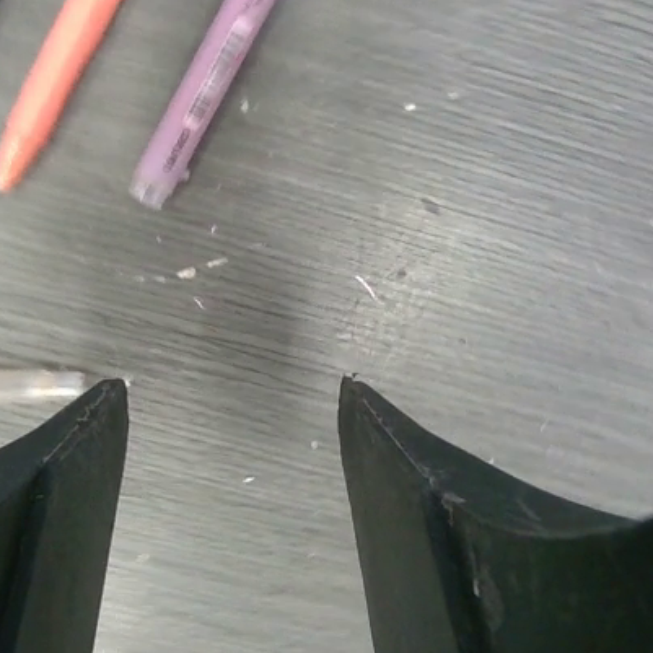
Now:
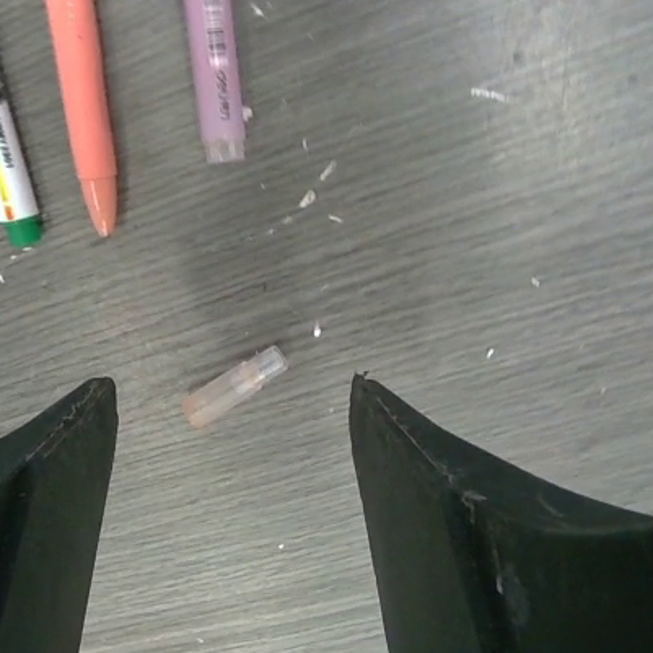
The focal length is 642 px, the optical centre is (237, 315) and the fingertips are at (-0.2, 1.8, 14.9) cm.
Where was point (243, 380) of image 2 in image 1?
[35, 386]
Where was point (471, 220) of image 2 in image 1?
[298, 370]
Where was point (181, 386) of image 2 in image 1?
out of view
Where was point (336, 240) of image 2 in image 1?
[188, 319]
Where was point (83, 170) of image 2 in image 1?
[17, 121]
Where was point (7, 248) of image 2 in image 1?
out of view
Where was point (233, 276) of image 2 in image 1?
[84, 293]
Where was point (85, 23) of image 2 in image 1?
[104, 7]
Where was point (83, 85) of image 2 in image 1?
[68, 54]
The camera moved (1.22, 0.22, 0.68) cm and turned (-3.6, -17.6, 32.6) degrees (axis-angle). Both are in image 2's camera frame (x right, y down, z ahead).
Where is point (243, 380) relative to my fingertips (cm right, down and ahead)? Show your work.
Same point in image 1: (35, 386)
Lens distortion: small
With the camera's turn undone = (35, 386) rotated by (3.6, 17.6, -32.6) degrees = (284, 385)
Parallax in x = 284 − 243 = 41 px
Pixels from centre = 284 − 237 = 47 px
Depth = (focal length × move right − pixels from centre × move ahead) / parallax = (642 × 1.22 − 47 × 0.68) / 41 = (783.24 − 31.96) / 41 = 751.28 / 41 = 18.3 cm
Right of the camera = (x − centre x) × depth / focal length = (243 − 237) × 18.3 / 642 = 0.2 cm
Down from the camera = (y − centre y) × depth / focal length = (380 − 315) × 18.3 / 642 = 1.9 cm
From the fingertips = (right, down, depth) − fingertips = (0.2, 1.9, 18.3) − (-0.2, 1.8, 14.9) = (0.4, 0.1, 3.4) cm
Between the fingers? no
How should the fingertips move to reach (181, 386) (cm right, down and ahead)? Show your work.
Same point in image 1: out of view, so can't triangulate
Depth by eye ≈ 19.5 cm
Right of the camera = (x − centre x) × depth / focal length = (181 − 237) × 19.5 / 642 = -1.7 cm
Down from the camera = (y − centre y) × depth / focal length = (386 − 315) × 19.5 / 642 = 2.2 cm
From the fingertips = (right, down, depth) − fingertips = (-1.7, 2.2, 19.5) − (-0.2, 1.8, 14.9) = (-1.5, 0.4, 4.6) cm
Between the fingers? no
